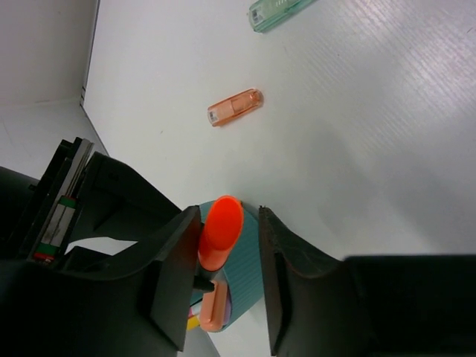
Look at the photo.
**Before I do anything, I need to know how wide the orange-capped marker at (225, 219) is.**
1.6 cm.

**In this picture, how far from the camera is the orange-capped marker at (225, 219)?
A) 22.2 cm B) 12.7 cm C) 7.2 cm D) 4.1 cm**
B

